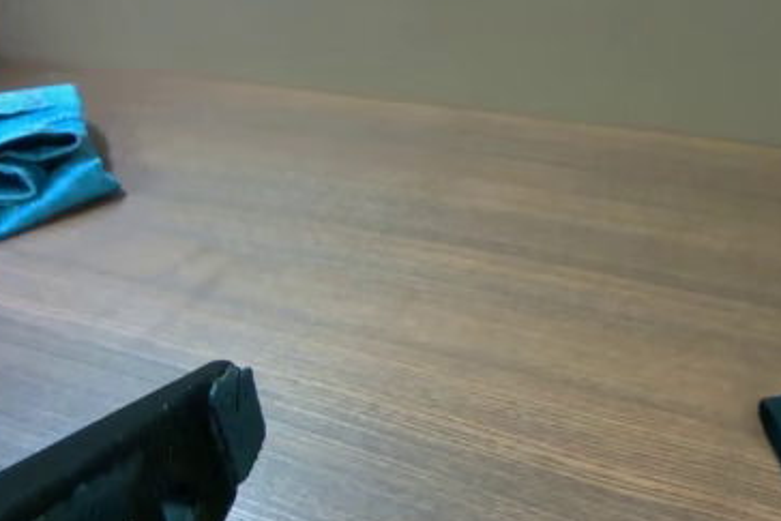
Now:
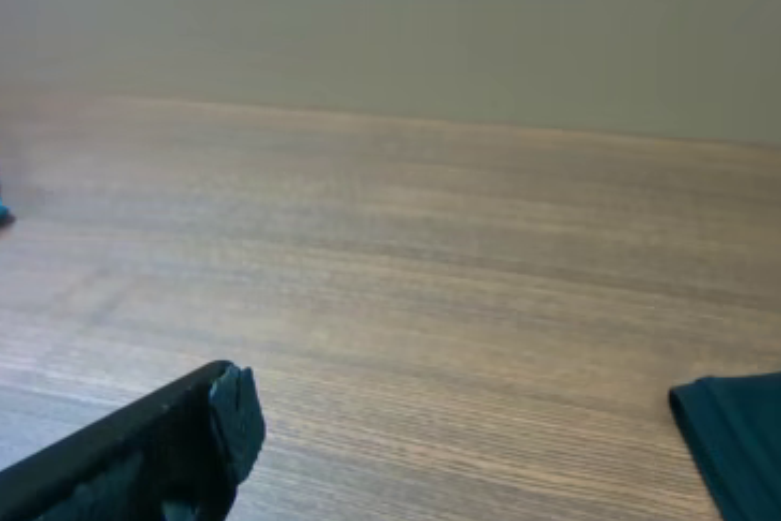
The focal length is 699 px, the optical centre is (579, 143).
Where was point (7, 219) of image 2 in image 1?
[119, 194]
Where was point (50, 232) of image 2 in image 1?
[157, 208]
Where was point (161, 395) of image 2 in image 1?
on the gripper
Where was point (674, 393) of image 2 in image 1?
[765, 404]
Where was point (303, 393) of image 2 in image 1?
[394, 378]
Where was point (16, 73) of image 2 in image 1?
[126, 57]
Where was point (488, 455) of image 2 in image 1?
[575, 453]
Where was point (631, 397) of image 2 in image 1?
[720, 406]
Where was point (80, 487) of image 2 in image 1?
on the gripper
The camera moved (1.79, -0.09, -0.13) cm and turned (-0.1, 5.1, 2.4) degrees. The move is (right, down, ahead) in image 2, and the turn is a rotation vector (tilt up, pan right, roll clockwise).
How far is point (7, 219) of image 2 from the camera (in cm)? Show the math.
In image 1: (119, 194)
Lens distortion: too large to triangulate
Depth ≈ 51.4 cm
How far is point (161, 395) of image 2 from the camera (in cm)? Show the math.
In image 1: it moves with the camera, so can't triangulate
Depth ≈ 7.8 cm
